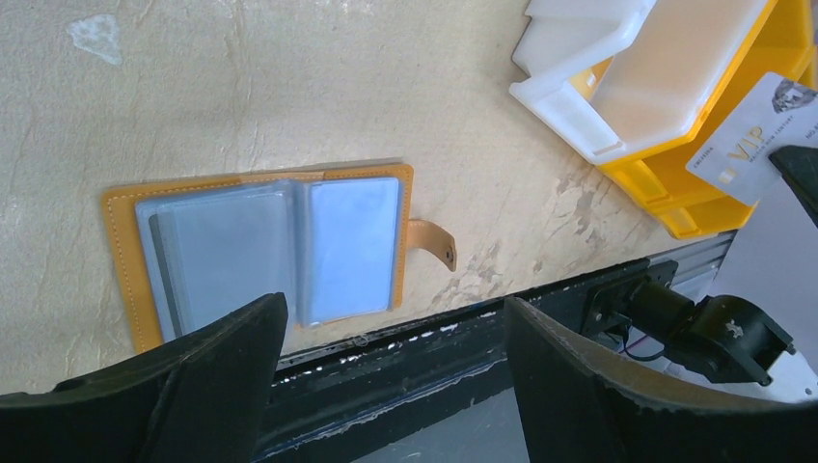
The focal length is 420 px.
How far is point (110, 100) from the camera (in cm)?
16.6
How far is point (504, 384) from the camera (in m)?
0.44
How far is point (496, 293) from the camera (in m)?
0.38
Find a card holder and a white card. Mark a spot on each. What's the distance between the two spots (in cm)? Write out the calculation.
Card holder: pixel (223, 240), depth ≈ 20.6 cm
White card: pixel (771, 122), depth ≈ 29.5 cm
Offset across the image ≈ 36.2 cm
Depth offset = 29.5 - 20.6 = 8.9 cm
Straight-line distance = √(offset across the image² + depth offset²) = √(36.2² + 8.9²) = 37.3 cm
